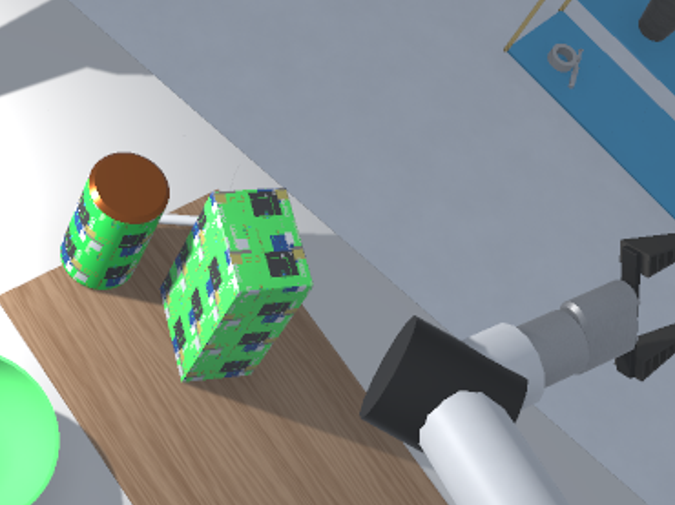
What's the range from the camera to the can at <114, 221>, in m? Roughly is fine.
I'd estimate 1.2 metres.
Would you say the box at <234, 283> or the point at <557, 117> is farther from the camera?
The point at <557, 117> lies farther out.
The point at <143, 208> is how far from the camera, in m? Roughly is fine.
It's roughly 1.2 metres from the lens.
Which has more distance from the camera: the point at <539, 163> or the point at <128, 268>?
The point at <539, 163>.
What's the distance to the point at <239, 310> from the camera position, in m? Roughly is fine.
I'd say 1.2 metres.
